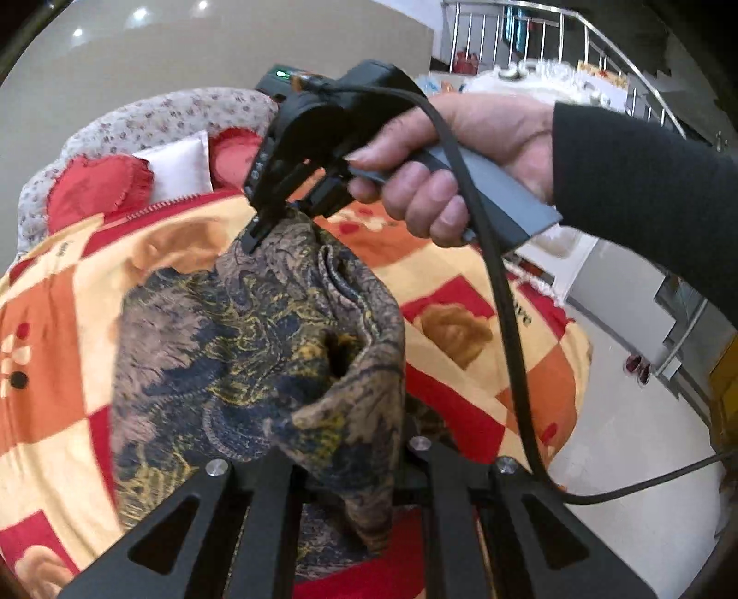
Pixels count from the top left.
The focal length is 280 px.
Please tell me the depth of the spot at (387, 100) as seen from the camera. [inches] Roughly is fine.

5 inches

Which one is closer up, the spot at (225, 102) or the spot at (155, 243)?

the spot at (155, 243)

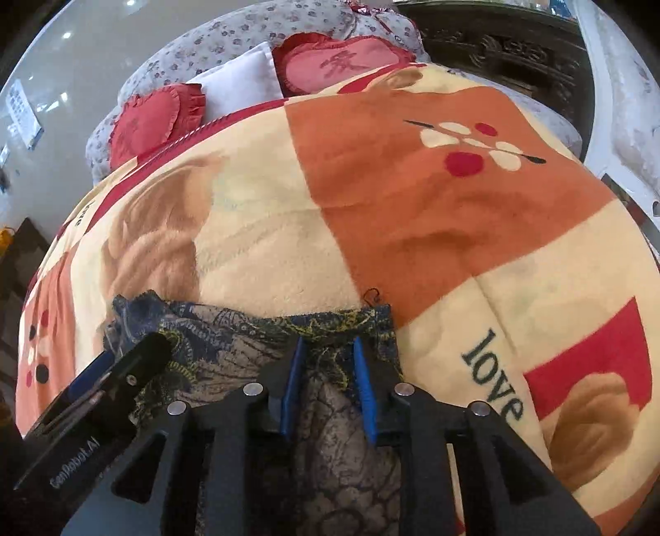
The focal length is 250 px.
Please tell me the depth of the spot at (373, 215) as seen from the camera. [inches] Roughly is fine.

6 inches

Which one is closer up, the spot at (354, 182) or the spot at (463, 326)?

the spot at (463, 326)

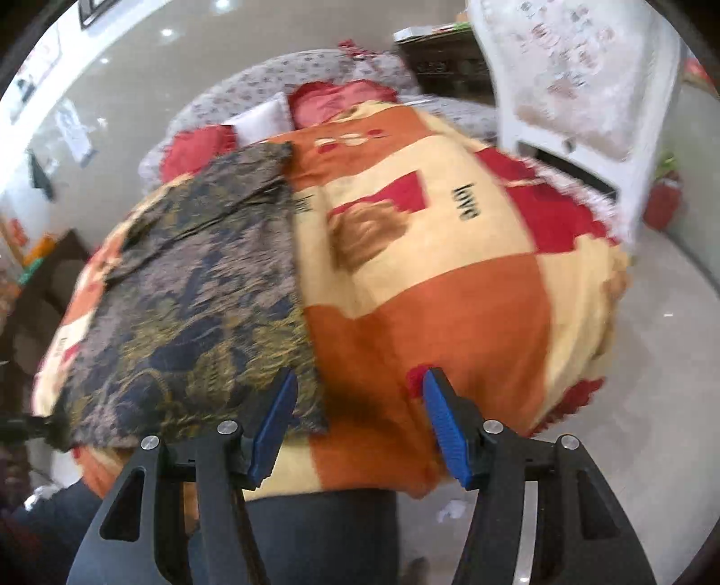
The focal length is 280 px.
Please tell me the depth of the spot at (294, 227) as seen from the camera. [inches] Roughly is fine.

12 inches

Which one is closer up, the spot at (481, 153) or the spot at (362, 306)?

the spot at (362, 306)

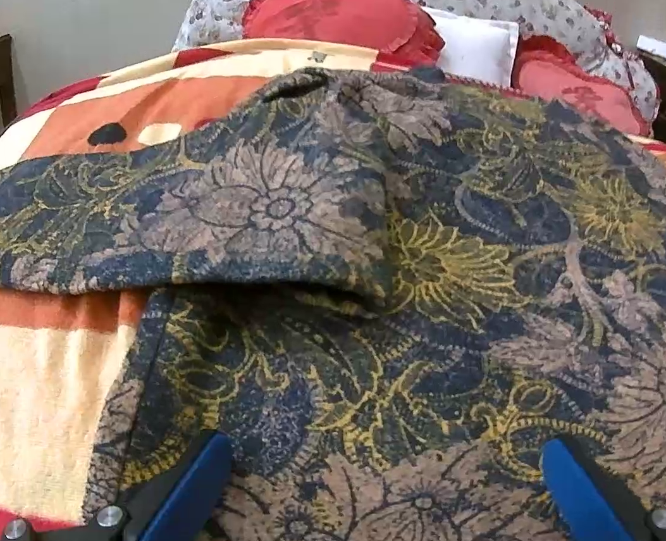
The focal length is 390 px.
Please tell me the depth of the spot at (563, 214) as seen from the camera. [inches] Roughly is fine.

9 inches

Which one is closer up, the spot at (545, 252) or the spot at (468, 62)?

the spot at (545, 252)

